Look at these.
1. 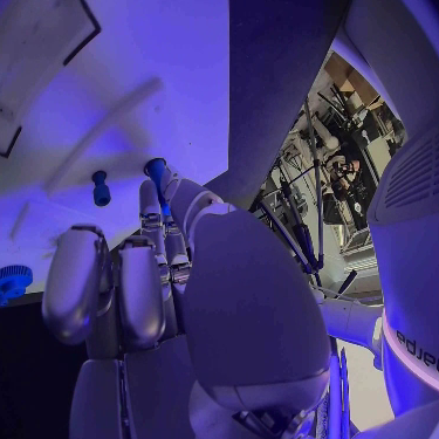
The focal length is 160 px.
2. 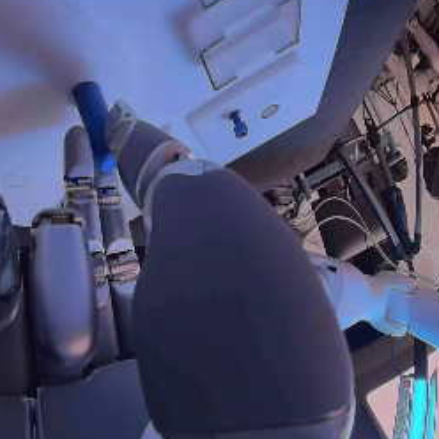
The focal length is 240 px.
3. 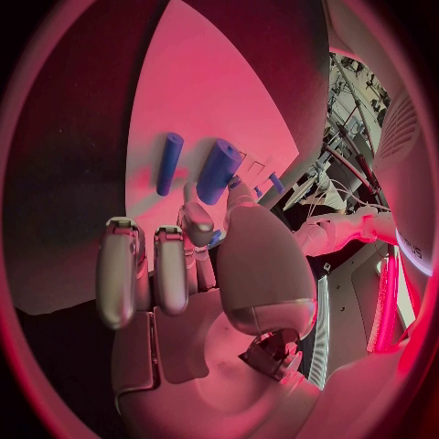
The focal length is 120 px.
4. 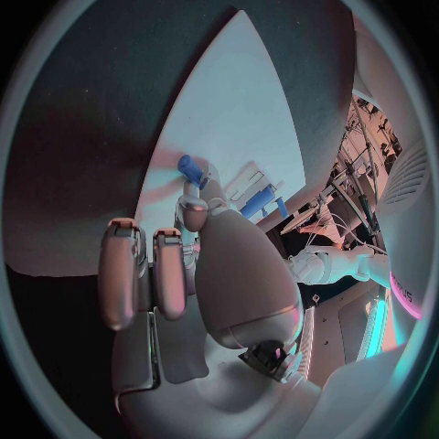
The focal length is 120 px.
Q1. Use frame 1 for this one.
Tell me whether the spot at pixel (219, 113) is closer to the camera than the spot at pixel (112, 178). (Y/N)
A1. N

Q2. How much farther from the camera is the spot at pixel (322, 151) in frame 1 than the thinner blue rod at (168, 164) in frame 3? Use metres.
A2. 2.083 metres

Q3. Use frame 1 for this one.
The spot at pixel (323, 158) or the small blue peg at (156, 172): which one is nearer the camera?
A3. the small blue peg at (156, 172)

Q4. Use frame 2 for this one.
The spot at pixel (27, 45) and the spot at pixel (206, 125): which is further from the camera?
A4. the spot at pixel (206, 125)

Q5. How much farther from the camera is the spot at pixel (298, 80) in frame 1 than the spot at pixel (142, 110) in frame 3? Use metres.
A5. 0.086 metres

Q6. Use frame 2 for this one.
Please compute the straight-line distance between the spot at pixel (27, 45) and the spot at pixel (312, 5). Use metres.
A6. about 0.190 metres

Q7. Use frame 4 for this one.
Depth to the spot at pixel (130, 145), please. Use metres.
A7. about 0.075 metres

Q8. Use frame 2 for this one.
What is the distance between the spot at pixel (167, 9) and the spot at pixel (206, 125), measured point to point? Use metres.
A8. about 0.117 metres

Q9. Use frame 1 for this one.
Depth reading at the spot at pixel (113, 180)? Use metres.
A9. about 0.118 metres

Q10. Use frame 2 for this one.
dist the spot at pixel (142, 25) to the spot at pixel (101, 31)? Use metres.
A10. about 0.023 metres

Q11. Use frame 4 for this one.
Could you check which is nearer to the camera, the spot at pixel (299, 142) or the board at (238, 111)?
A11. the board at (238, 111)

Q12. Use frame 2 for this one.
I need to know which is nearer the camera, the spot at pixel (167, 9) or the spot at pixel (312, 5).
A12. the spot at pixel (167, 9)

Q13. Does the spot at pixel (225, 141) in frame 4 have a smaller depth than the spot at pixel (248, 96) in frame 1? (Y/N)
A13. Y

